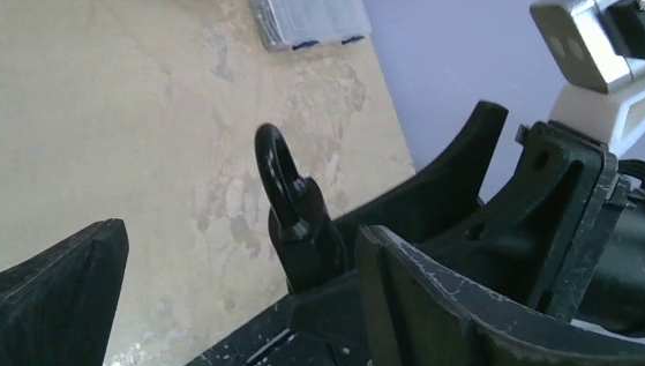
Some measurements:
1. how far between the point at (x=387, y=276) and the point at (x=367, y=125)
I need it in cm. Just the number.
63.0
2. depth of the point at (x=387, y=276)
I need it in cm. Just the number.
11.8
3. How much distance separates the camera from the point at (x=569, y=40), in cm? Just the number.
19.3
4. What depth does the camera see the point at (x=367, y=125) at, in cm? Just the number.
73.6
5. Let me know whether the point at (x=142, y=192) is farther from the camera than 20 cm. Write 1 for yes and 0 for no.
1
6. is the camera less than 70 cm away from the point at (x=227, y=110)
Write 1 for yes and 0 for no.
1
